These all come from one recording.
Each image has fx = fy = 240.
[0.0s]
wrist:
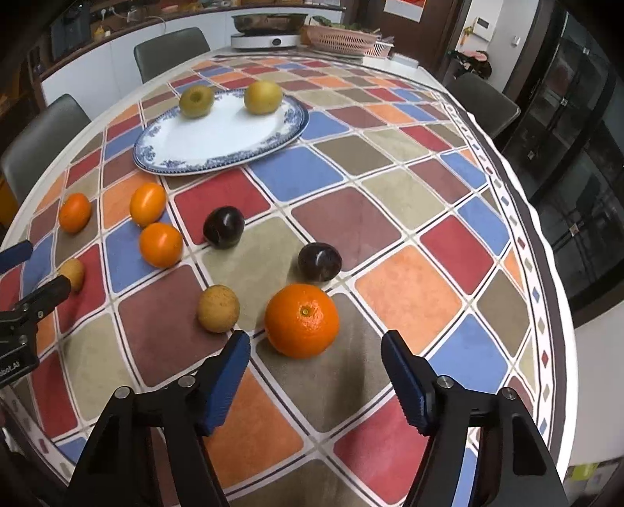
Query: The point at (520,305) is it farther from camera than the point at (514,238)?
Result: No
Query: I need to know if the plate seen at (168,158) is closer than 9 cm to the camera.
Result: No
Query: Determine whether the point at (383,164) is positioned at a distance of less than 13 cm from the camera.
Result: No
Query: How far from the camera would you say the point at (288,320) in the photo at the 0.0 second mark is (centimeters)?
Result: 11.4 cm
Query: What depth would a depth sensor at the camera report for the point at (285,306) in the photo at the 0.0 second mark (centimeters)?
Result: 11.7 cm
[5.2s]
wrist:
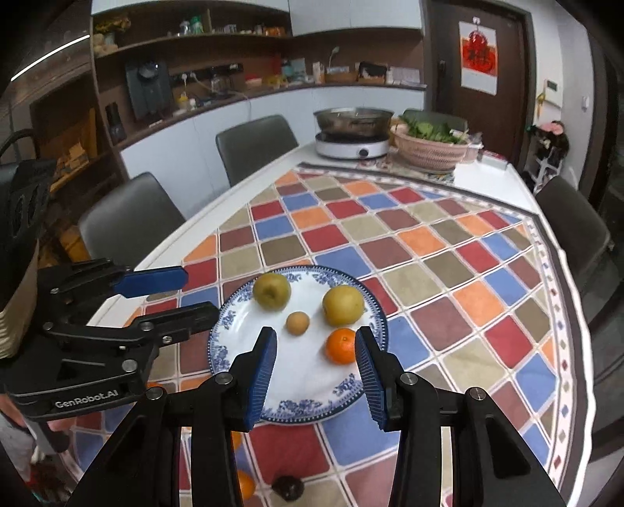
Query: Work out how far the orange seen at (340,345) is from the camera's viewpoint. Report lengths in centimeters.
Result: 23.8 cm
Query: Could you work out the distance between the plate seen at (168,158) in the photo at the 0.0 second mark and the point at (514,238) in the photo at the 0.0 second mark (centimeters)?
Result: 40.6 cm
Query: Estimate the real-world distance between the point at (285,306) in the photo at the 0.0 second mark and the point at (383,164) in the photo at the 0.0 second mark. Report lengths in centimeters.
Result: 19.6 cm
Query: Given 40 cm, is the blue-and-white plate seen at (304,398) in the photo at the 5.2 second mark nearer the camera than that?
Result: Yes
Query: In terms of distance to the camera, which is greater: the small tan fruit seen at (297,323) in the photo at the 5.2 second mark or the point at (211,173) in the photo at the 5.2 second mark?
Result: The point at (211,173) in the photo at the 5.2 second mark
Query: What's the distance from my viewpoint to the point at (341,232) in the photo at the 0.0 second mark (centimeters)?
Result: 18.2 cm
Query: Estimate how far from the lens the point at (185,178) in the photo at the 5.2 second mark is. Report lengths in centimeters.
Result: 94.8 cm
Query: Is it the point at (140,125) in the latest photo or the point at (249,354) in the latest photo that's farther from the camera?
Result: The point at (140,125) in the latest photo
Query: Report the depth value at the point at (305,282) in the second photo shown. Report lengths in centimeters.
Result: 33.7 cm
